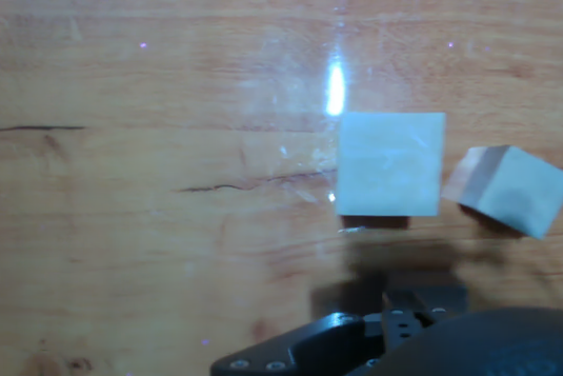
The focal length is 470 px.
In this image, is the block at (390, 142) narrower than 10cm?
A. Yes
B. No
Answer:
A.
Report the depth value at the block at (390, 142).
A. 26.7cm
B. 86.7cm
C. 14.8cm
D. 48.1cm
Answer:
A.
